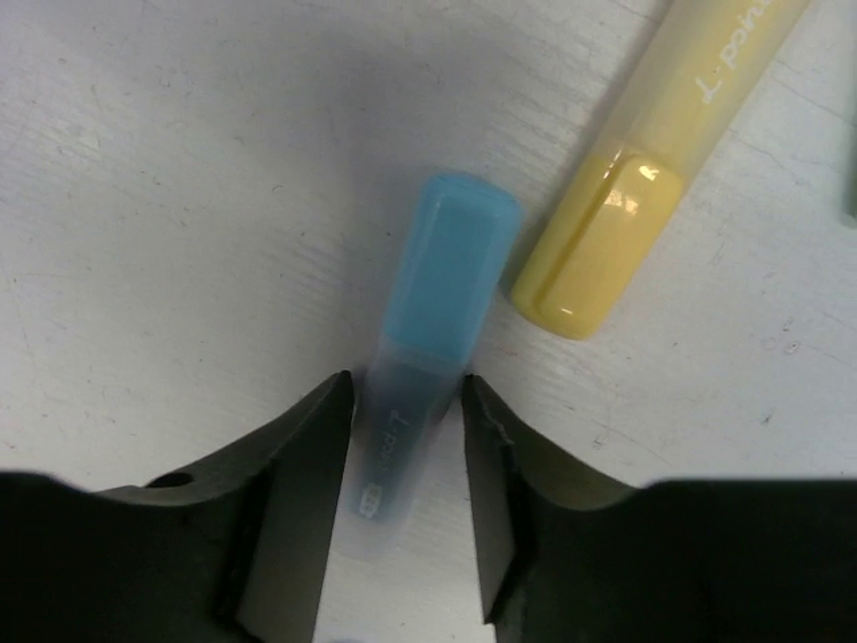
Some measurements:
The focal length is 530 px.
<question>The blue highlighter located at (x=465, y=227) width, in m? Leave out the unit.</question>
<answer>0.023</answer>
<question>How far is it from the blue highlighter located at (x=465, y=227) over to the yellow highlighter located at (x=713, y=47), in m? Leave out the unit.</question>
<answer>0.062</answer>
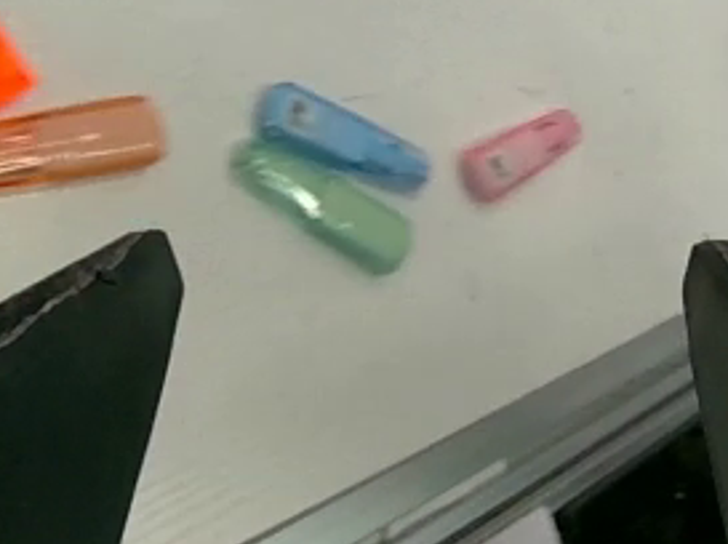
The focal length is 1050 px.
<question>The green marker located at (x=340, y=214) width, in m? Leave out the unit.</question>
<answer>0.027</answer>
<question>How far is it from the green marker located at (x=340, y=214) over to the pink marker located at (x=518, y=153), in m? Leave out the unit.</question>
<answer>0.113</answer>
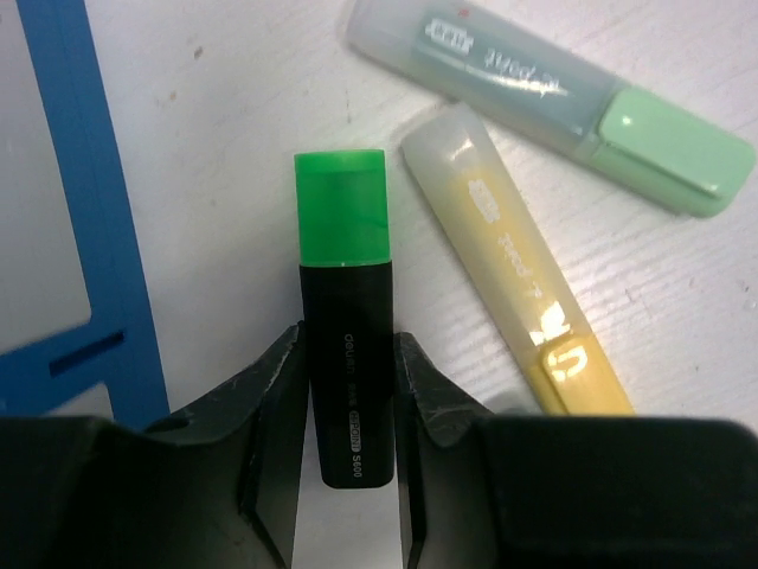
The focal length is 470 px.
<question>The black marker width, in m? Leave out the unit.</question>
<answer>0.026</answer>
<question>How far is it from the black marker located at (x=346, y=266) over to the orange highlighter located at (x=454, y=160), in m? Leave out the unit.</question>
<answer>0.044</answer>
